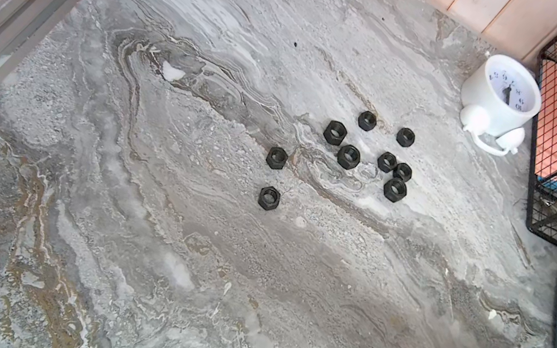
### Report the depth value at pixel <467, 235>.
0.377 metres.

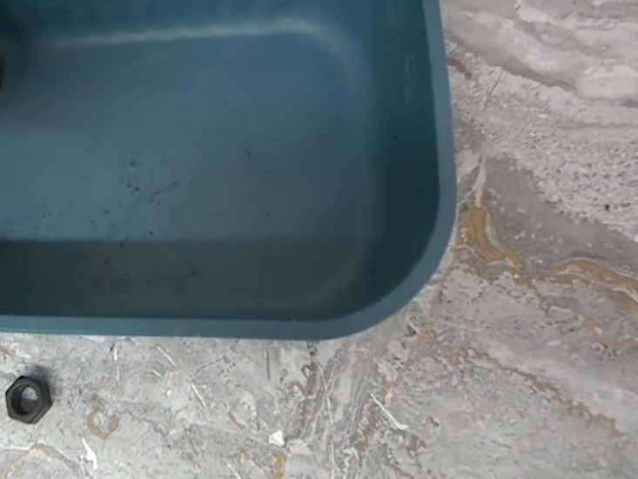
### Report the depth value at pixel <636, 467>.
0.267 metres.

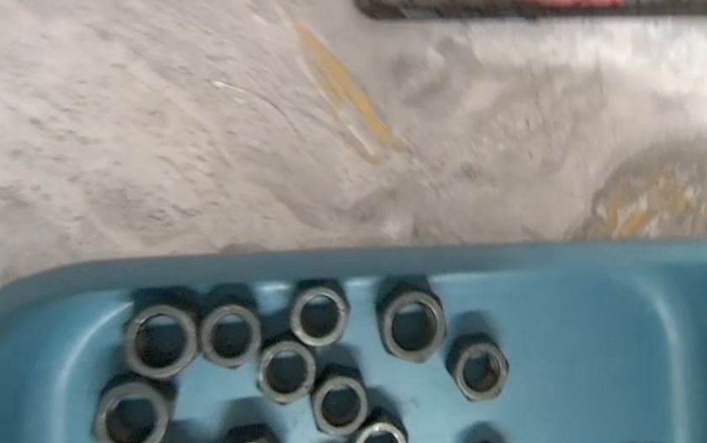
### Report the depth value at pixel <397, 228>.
0.194 metres.

